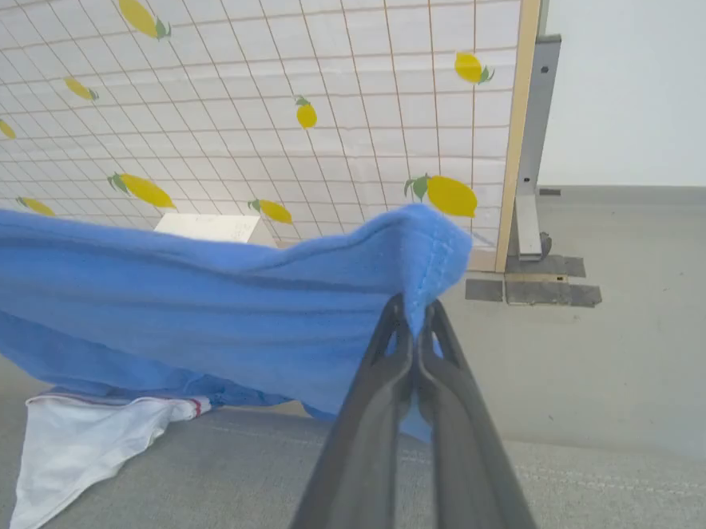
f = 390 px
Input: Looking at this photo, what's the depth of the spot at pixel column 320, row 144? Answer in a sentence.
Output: In camera coordinates, the spot at pixel column 320, row 144 has a depth of 622 mm.
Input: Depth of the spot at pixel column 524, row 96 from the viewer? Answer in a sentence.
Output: The photo places the spot at pixel column 524, row 96 at a depth of 477 mm.
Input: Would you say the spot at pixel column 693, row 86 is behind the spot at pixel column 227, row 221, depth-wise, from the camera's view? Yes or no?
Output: No
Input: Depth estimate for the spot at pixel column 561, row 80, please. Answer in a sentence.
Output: The distance from the camera to the spot at pixel column 561, row 80 is 608 mm.
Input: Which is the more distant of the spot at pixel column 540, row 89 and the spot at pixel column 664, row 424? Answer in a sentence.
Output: For the spot at pixel column 540, row 89 versus the spot at pixel column 664, row 424, the deeper object is the spot at pixel column 540, row 89.
